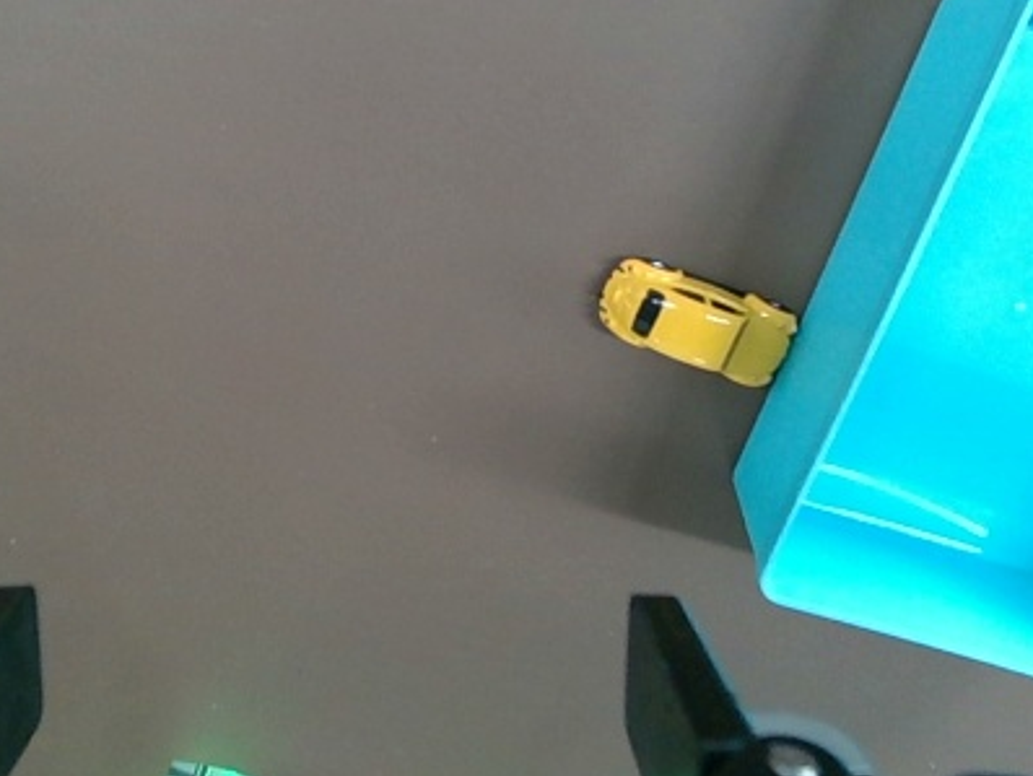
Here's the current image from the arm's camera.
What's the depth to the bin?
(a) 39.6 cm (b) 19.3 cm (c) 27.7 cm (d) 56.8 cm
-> (d) 56.8 cm
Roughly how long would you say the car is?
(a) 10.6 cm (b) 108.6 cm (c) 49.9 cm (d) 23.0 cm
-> (a) 10.6 cm
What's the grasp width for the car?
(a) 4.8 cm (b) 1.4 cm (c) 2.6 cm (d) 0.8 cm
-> (a) 4.8 cm
